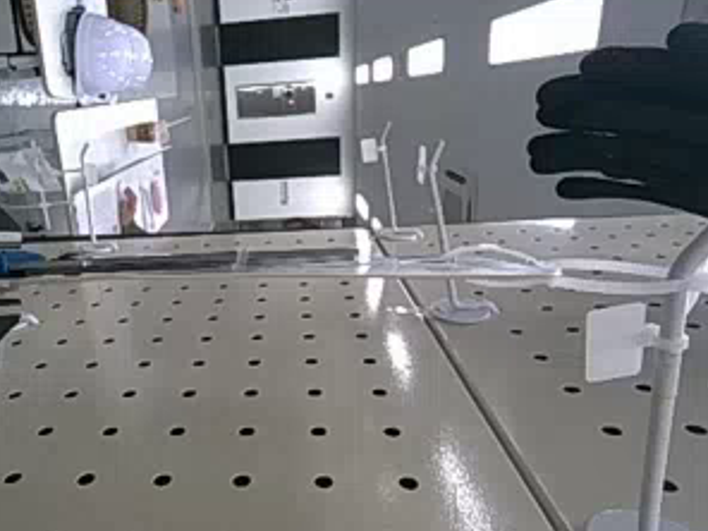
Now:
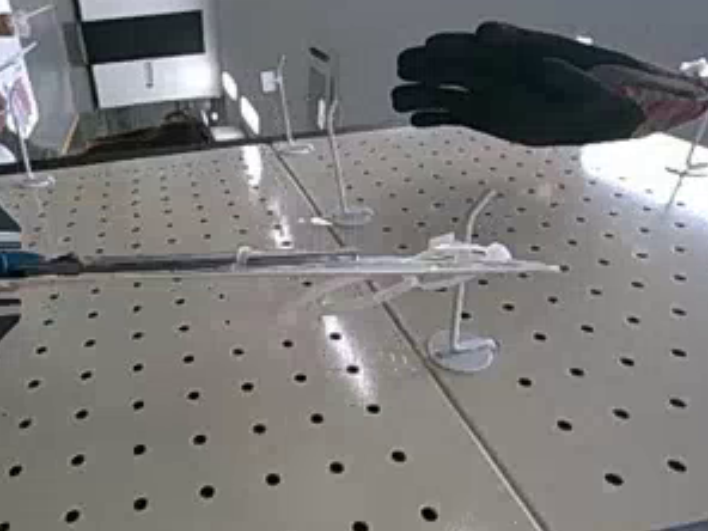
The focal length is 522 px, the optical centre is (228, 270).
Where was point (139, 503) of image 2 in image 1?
out of view
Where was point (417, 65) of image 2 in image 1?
[565, 102]
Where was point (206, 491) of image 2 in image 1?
out of view
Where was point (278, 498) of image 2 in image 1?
out of view
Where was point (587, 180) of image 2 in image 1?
out of view
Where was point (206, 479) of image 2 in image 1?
out of view
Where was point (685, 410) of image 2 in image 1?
out of view
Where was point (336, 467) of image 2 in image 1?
out of view
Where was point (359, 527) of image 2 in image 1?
out of view
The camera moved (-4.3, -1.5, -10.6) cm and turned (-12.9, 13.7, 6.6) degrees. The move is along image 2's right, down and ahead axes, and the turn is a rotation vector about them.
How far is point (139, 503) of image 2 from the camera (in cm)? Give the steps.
Match in image 1: out of view, so can't triangulate
Depth by eye ≈ 22.3 cm
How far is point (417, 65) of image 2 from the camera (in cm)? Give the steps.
Match in image 1: (565, 102)
Lens distortion: small
Without the rotation = (565, 102) rotated by (12.9, -13.7, -6.6) degrees = (407, -43)
Disparity in y = -43 − 65 = -108 px
Pixels from centre = -43 − 270 = -313 px
Depth = (focal length × move down − pixels from centre × move ahead) ÷ disparity = (522 × (-1.5) − (-313) × (-10.6)) ÷ (-108) = (-783 − 3317.8) ÷ (-108) = -4100.8 ÷ (-108) = 38.0 cm
